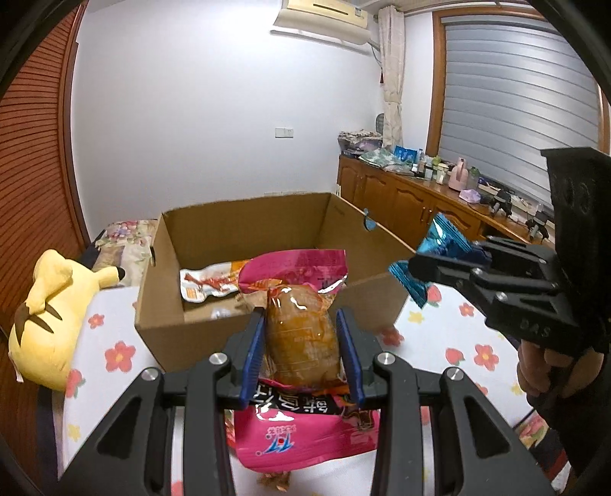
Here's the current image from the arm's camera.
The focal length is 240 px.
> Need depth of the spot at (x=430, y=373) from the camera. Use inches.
2.8 inches
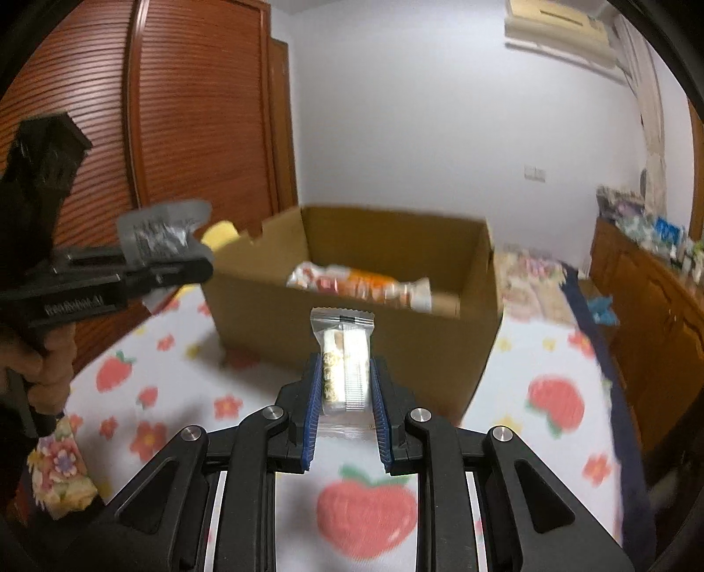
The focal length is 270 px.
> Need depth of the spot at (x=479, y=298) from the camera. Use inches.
9.8 inches
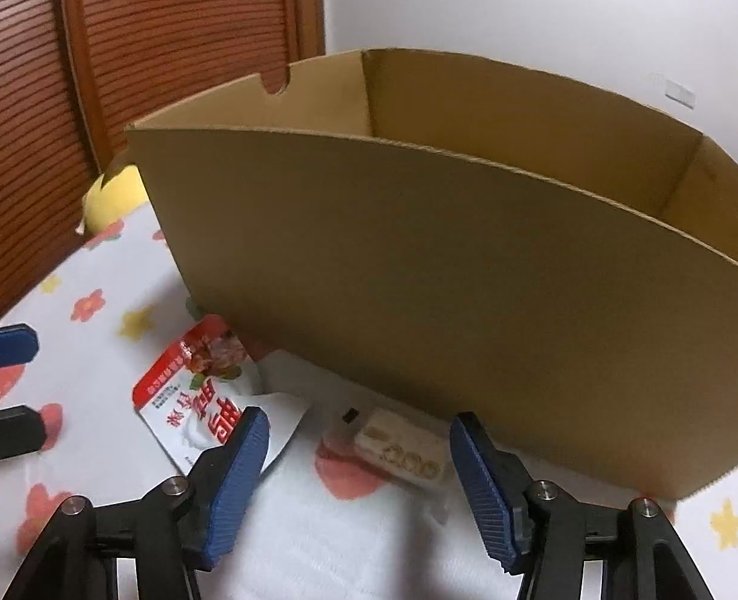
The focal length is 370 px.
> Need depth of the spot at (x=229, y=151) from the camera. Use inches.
4.2 inches
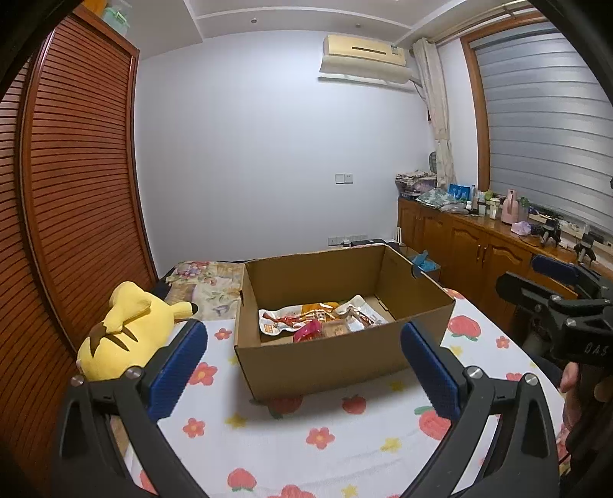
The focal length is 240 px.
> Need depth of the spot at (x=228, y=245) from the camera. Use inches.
84.5 inches
